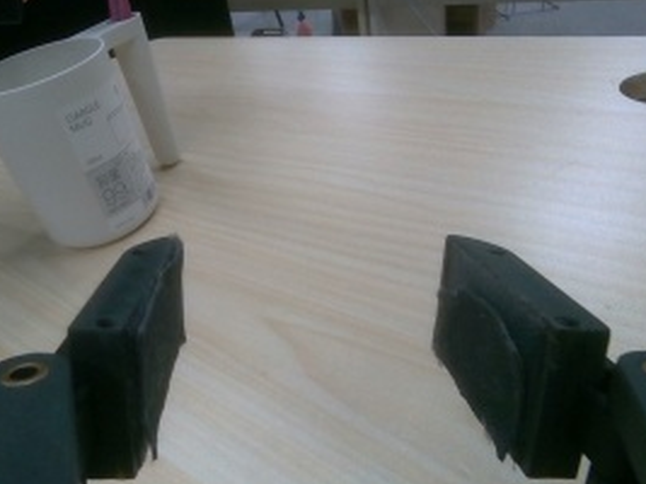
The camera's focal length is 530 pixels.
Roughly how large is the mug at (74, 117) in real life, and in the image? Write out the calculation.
Physical size ~ 11.6 cm
Edge pixels: (46, 45), (120, 237)
Size in the image = sqrt((120 - 46)**2 + (237 - 45)**2) = 206 px
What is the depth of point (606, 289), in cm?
19.7
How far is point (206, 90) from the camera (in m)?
0.463
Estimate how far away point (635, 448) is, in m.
0.060
